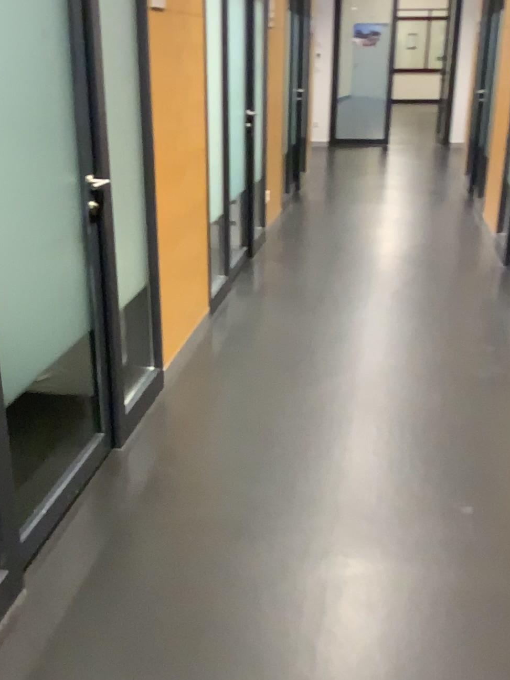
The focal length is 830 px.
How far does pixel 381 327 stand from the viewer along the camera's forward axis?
4.58m

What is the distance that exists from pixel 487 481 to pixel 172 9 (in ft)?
7.24

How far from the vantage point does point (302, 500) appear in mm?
2805

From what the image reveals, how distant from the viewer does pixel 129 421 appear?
3.37 meters

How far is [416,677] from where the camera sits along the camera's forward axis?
1993 mm

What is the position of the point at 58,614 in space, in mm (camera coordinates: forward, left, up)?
(2231, 538, -753)

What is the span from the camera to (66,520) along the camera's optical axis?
104 inches

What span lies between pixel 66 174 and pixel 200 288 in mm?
1548

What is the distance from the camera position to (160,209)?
3544mm

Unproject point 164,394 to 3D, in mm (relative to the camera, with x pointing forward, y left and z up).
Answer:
(3687, 402, -244)

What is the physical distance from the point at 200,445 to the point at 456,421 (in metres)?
1.06

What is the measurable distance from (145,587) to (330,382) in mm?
1686

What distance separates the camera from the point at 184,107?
360 cm

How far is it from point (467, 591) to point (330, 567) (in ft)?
1.31

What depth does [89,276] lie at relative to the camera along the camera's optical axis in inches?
113

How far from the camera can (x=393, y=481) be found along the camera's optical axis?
2.93 m

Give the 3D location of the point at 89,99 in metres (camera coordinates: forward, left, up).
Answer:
(2.69, 0.53, 0.77)
